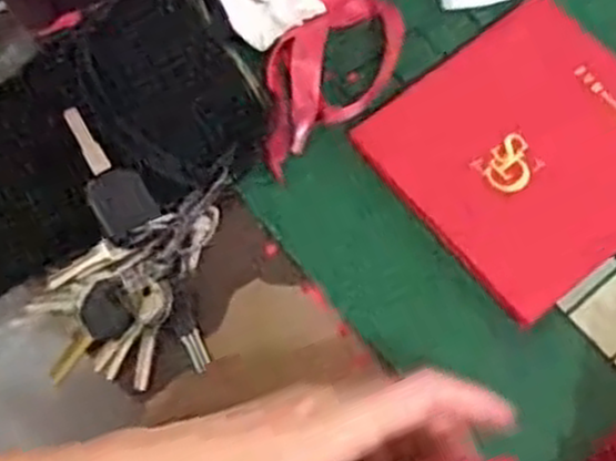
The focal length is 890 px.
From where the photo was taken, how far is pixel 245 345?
463 millimetres

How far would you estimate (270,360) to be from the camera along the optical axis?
45.9 centimetres

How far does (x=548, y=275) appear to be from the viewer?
43.4 cm

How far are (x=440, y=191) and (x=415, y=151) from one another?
0.98 inches

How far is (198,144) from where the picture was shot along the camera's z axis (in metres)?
0.478

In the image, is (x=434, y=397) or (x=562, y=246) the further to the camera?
(x=562, y=246)

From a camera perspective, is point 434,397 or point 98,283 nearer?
point 434,397

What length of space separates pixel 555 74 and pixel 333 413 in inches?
9.04

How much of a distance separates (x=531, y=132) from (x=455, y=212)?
0.200 feet

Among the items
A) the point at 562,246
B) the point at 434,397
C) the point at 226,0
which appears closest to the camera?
the point at 434,397

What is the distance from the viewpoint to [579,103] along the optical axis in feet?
1.530

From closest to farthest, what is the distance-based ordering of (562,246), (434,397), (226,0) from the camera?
(434,397)
(562,246)
(226,0)

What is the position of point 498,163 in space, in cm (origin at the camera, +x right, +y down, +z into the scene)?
(9.9, -3.5, 45.6)

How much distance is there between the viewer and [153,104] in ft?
1.569

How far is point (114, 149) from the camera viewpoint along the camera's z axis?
0.477 meters

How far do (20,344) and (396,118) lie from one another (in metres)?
0.667

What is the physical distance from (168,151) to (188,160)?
0.011 m

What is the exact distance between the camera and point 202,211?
0.473 metres

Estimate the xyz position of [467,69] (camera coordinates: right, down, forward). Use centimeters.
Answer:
(8.6, -8.7, 47.6)

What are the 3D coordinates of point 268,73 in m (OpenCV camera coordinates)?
(-0.020, -0.083, 0.478)

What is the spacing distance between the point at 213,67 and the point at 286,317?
137 mm

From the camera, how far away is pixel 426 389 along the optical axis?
365 millimetres
